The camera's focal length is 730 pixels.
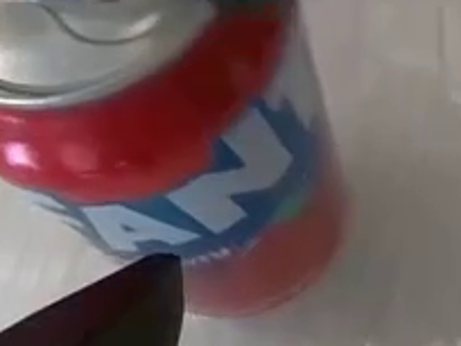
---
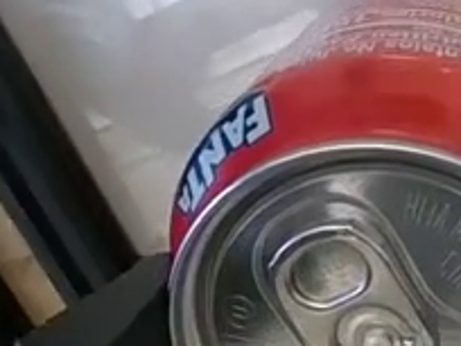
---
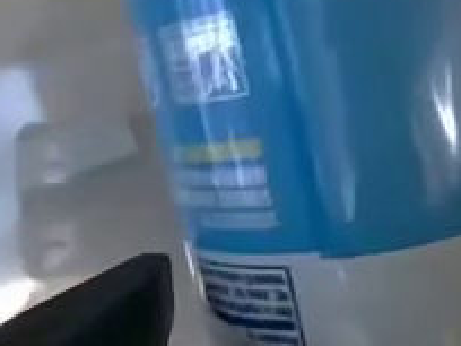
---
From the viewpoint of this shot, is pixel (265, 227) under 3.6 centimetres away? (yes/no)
No
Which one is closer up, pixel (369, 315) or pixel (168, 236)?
Pixel (369, 315)
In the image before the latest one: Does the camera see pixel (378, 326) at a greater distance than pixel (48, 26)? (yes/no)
No
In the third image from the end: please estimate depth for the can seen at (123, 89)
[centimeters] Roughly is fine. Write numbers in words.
Ten centimetres
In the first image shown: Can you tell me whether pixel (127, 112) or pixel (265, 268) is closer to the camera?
Pixel (127, 112)
